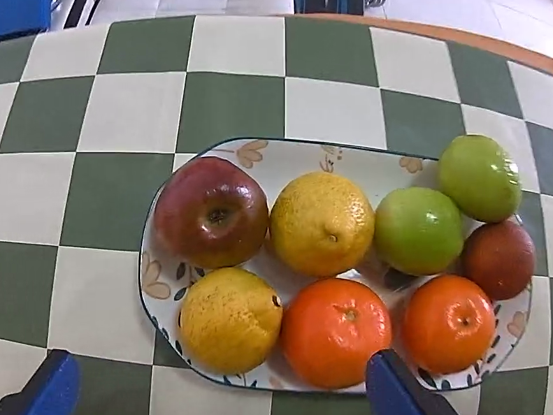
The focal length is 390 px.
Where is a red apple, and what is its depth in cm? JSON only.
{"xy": [211, 214], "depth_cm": 19.9}
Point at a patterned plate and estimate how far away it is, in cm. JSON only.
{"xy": [272, 162], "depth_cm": 25.5}
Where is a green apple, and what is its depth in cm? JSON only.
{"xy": [416, 237], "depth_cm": 20.5}
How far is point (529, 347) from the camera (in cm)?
23.3
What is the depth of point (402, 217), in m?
0.209
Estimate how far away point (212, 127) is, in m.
0.284
